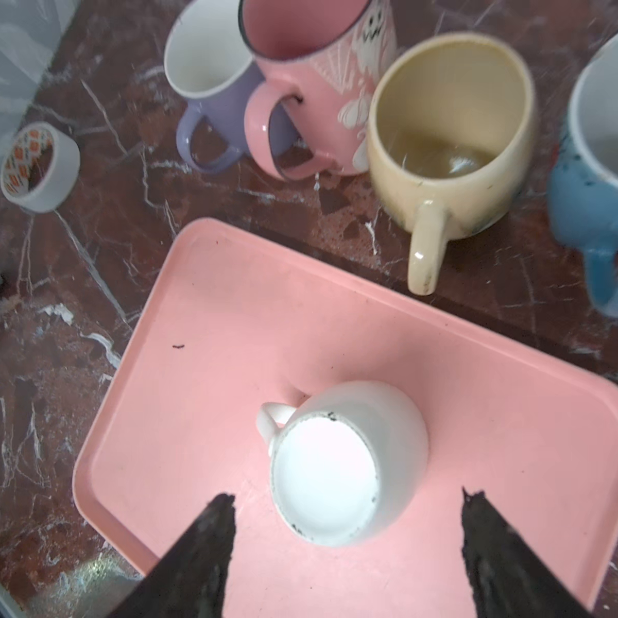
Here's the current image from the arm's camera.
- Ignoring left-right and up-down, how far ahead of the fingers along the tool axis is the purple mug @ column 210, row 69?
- Approximately 27.9 cm.
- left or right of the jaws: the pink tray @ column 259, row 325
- Left.
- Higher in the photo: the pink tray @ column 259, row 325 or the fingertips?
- The pink tray @ column 259, row 325.
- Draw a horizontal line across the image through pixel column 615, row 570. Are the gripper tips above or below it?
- Above.
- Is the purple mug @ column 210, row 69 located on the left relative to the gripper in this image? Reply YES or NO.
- YES.
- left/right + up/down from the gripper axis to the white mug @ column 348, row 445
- 0.3 cm right and 3.2 cm down.
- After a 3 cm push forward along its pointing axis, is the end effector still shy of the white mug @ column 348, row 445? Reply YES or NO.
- YES.
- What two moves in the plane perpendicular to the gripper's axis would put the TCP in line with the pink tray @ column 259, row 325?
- 6.9 cm left and 5.5 cm down.
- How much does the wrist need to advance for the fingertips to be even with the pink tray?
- Approximately 19.9 cm.
